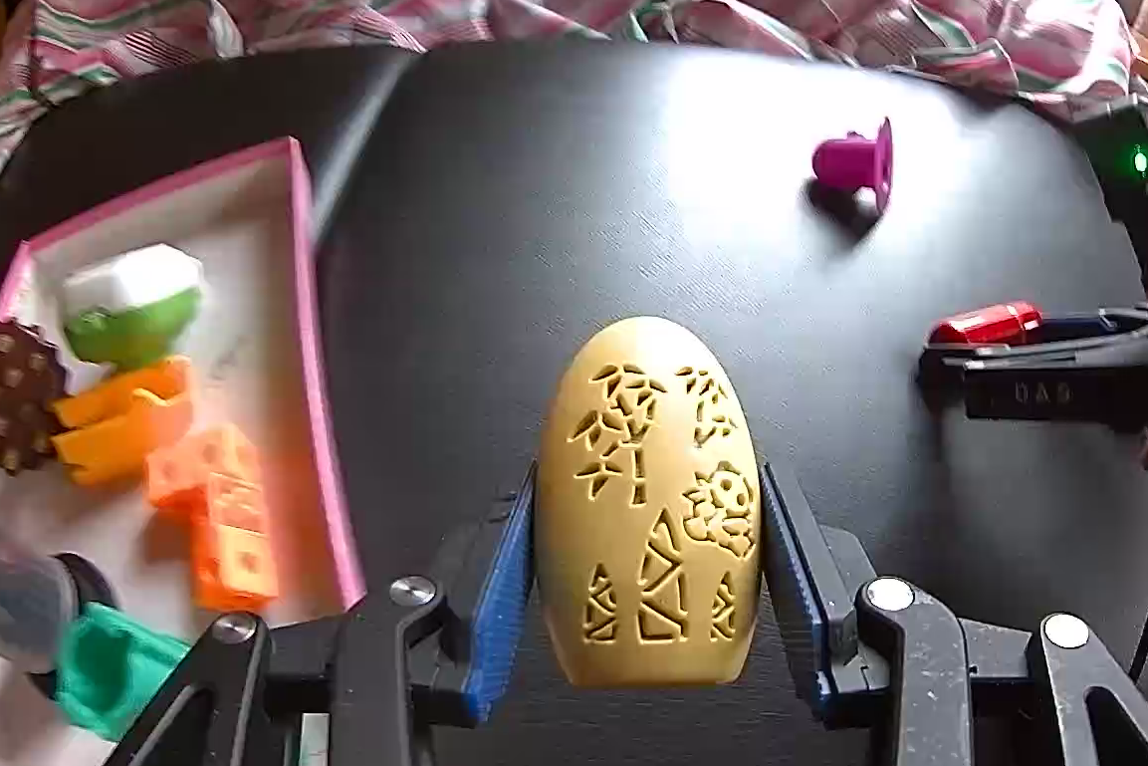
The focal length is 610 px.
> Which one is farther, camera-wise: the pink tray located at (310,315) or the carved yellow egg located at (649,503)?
the pink tray
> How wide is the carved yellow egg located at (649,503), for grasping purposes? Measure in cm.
4.0 cm
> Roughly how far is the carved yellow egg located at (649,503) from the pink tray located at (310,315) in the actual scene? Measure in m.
0.161 m
